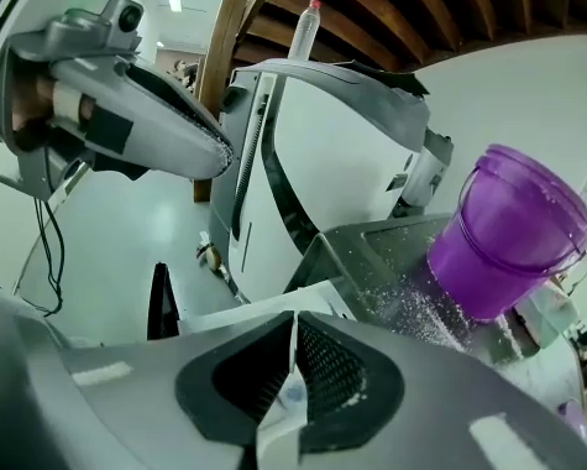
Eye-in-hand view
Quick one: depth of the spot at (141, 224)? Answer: The spot at (141, 224) has a depth from the camera of 114.7 centimeters.
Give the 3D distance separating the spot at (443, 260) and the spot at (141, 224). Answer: A straight line from the spot at (443, 260) to the spot at (141, 224) would be 159.9 centimeters long.
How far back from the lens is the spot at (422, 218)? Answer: The distance from the camera to the spot at (422, 218) comes out to 32.5 centimeters.
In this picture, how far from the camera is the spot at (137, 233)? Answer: The spot at (137, 233) appears at a camera distance of 109.0 centimeters.
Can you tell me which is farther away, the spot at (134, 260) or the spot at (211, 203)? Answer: For the spot at (134, 260) versus the spot at (211, 203), the deeper object is the spot at (134, 260).
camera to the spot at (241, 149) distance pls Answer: The spot at (241, 149) appears at a camera distance of 53.8 centimeters.
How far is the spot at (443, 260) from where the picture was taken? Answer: The estimated depth of the spot at (443, 260) from the camera is 18.7 centimeters.
